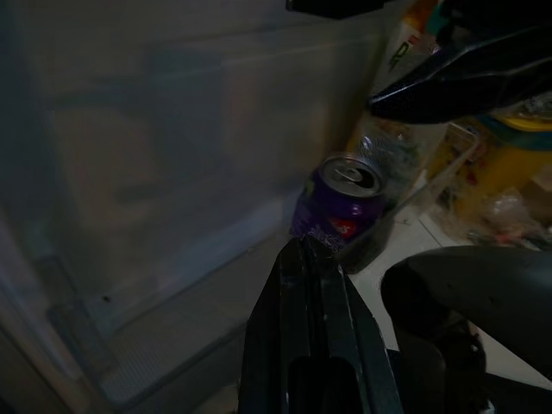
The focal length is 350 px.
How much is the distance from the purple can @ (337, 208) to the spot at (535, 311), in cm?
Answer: Close to 17.8 centimetres.
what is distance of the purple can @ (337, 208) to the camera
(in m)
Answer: It's about 0.245 metres away.
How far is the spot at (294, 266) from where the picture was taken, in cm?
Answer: That's 8.8 centimetres.
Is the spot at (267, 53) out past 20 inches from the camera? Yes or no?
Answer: no
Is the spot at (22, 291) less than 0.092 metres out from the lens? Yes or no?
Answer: no
